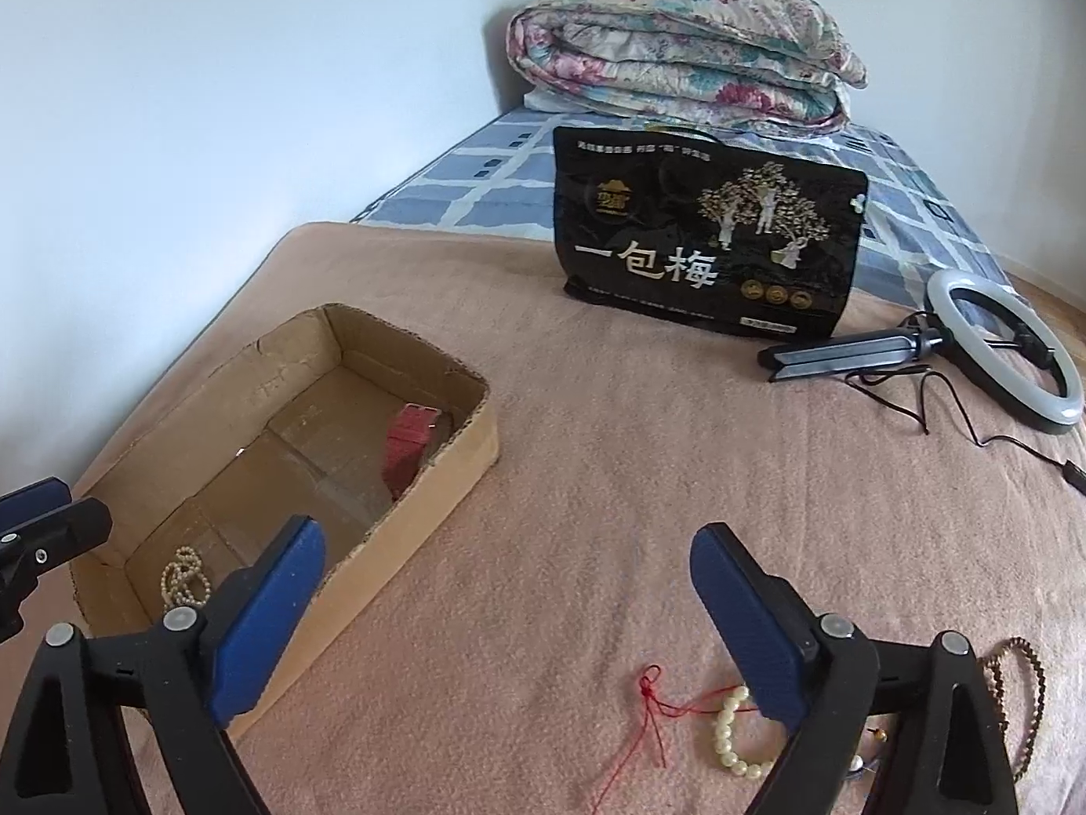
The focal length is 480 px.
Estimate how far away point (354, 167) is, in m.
0.618
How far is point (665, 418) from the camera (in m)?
0.312
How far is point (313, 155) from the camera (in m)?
0.540
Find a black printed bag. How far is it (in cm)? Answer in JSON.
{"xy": [703, 231], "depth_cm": 32.2}
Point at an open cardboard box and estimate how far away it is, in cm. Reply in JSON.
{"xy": [468, 459], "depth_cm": 26.1}
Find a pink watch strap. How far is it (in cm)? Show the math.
Location: (410, 444)
Opposite edges: (386, 487), (422, 405)
Apparent size = √((422 − 386)² + (487 − 405)²) = 90 px
Real size ≈ 4.7 cm
Depth = focal length × real size / apparent size = 480 × 4.7 / 90 = 25.1 cm
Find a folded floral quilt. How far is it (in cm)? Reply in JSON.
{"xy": [681, 50], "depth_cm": 74.2}
